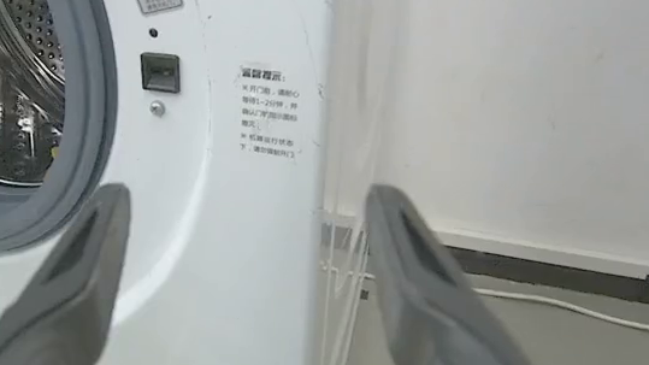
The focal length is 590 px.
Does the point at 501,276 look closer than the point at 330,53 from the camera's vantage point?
No

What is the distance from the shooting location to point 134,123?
0.354 metres

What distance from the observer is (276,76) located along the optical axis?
30.2cm

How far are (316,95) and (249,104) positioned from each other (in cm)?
3.5

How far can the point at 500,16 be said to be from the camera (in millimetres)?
756

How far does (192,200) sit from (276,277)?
6.9 centimetres

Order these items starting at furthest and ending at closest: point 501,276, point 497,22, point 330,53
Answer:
1. point 501,276
2. point 497,22
3. point 330,53

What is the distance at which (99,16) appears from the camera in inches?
13.08

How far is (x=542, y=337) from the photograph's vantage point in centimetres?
82.1

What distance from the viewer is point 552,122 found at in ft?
2.610

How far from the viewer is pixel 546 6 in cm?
74.1

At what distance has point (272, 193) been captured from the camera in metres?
0.331

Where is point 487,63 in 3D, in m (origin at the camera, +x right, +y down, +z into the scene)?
(0.199, -0.148, 0.782)

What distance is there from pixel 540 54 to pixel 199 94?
552 millimetres

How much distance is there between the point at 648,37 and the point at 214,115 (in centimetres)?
60.9

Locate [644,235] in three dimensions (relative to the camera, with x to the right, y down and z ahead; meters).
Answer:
(0.414, 0.070, 0.831)

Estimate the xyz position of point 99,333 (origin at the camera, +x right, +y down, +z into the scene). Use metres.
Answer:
(-0.035, 0.023, 0.088)

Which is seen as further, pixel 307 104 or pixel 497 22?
pixel 497 22

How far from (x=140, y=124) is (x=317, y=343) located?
18.2 cm

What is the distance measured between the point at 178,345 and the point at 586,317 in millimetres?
643

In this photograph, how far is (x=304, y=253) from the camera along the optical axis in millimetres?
344

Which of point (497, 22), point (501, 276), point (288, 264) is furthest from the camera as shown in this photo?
point (501, 276)

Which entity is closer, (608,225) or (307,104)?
(307,104)
